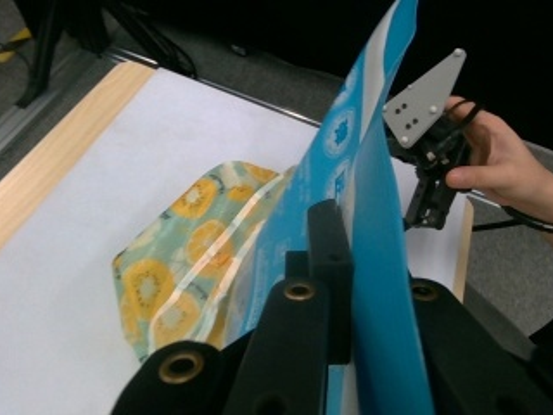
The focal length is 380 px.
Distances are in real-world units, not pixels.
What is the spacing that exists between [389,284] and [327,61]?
1478mm

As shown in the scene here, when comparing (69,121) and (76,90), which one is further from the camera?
(76,90)

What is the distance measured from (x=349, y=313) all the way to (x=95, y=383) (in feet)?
1.246

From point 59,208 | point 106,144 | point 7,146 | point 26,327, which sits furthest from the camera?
point 7,146

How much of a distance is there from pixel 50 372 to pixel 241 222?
23.6 centimetres

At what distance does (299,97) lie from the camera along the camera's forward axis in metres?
1.505

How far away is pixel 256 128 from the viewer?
551mm

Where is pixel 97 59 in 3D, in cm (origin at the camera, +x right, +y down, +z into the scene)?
(-66.8, -55.6, 144.4)

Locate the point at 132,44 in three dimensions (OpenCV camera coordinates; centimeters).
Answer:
(-56.1, -64.0, 149.7)

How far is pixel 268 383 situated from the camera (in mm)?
51

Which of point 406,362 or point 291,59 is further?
point 291,59

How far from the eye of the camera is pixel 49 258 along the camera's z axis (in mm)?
425

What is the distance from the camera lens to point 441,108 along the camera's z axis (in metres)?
0.312

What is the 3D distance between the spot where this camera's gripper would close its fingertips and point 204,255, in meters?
0.241

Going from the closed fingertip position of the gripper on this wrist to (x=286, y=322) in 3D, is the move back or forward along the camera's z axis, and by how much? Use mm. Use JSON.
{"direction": "back", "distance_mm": 47}

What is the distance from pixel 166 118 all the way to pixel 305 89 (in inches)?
43.04

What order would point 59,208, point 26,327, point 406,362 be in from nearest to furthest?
point 406,362 → point 26,327 → point 59,208

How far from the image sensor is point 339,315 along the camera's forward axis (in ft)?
0.264

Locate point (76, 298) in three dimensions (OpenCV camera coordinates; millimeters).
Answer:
(-210, 96, 409)

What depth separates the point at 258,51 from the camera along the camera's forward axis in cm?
160.4

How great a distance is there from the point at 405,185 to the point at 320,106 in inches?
40.79

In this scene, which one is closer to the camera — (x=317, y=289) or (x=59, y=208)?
(x=317, y=289)

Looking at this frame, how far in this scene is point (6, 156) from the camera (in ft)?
4.024

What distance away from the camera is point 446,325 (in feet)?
0.203

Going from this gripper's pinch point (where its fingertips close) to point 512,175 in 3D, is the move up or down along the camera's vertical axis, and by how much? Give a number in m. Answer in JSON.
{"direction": "up", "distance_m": 0.037}

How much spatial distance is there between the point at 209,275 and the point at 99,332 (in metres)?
0.159

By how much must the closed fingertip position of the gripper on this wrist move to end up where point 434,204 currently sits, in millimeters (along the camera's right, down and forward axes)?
(134, -9, 238)
